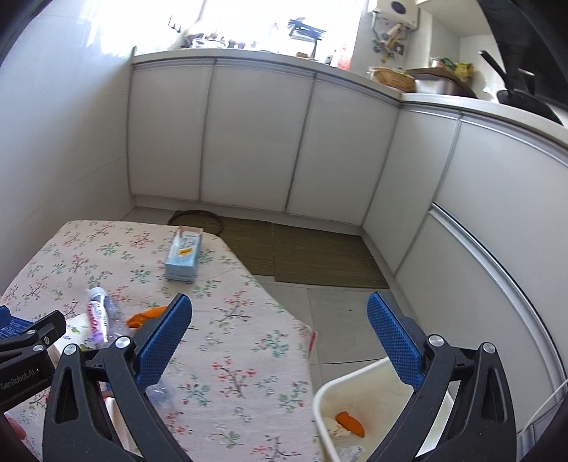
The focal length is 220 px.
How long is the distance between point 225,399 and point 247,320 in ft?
0.416

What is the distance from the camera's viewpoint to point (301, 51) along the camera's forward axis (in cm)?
88.8

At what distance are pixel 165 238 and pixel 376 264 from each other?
87.9 cm

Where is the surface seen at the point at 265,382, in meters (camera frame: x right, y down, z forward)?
(-0.017, 0.180, 0.225)

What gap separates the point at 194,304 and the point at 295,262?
1.929 feet

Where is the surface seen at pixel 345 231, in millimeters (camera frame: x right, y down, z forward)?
(338, -23, 1088)

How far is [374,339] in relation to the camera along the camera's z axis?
59.2 centimetres

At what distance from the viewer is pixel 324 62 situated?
39.01 inches

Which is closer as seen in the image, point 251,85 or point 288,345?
point 288,345

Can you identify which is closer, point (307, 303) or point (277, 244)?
point (307, 303)

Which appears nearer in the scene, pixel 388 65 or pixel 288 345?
pixel 288 345

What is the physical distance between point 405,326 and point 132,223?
517 millimetres

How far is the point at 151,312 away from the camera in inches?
9.85

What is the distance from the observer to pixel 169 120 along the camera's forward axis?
29.19 inches

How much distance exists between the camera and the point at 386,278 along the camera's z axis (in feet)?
2.783

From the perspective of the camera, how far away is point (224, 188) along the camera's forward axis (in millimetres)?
933

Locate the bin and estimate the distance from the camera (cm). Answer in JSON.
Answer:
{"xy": [355, 391], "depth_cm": 29.7}

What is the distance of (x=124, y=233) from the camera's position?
15.04 inches
